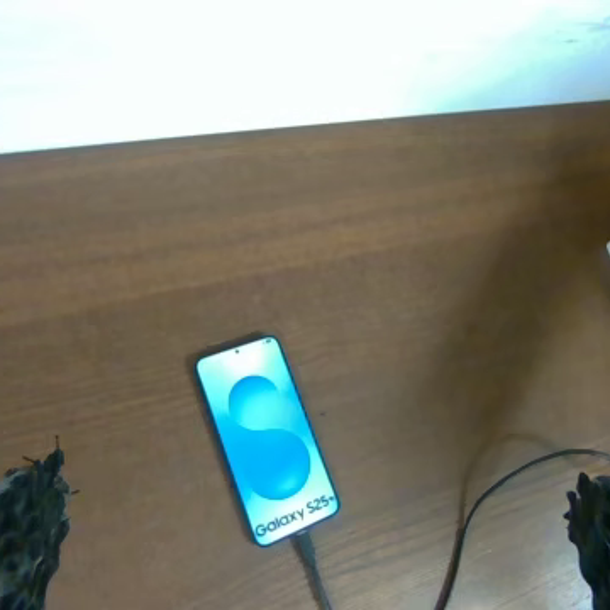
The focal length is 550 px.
L/R of the phone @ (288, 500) w.r.t. gripper ... Left
wrist image vertical delta from the tool axis to the phone ... Down 26 centimetres
